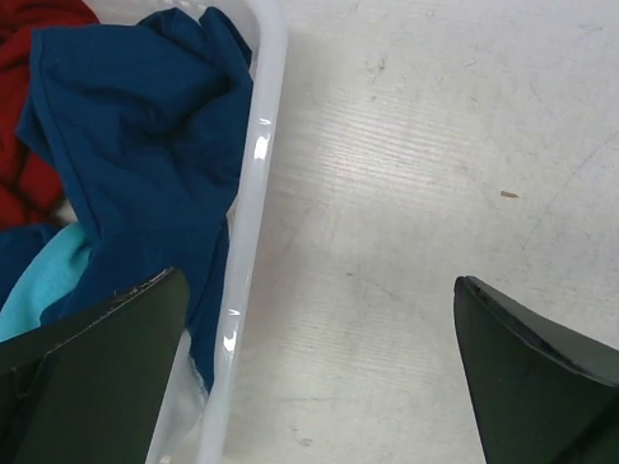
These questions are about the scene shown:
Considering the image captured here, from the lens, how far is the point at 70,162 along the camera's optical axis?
0.781ft

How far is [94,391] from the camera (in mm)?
99

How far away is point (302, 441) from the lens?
372mm

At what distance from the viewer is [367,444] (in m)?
0.366

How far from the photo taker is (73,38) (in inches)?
10.06

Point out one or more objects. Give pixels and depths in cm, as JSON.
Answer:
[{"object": "t-shirts", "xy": [147, 121], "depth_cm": 27.2}, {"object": "counter", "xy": [503, 108], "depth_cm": 33.3}, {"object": "basket", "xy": [264, 134], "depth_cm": 24.9}]

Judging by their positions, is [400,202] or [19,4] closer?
[19,4]

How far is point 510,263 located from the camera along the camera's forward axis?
342mm

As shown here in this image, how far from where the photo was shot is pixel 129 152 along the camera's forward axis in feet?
0.830

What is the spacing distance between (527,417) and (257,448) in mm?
321

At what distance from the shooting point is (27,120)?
9.97 inches

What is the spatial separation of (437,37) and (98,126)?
223 mm

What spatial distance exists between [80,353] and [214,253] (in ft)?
0.533

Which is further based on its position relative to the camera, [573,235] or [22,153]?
[573,235]

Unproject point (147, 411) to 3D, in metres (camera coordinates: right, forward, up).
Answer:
(-0.040, 0.125, -0.044)

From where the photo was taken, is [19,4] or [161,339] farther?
[19,4]

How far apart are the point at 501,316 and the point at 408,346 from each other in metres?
0.258

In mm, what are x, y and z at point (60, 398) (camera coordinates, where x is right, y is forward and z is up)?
(-42, 87, -28)
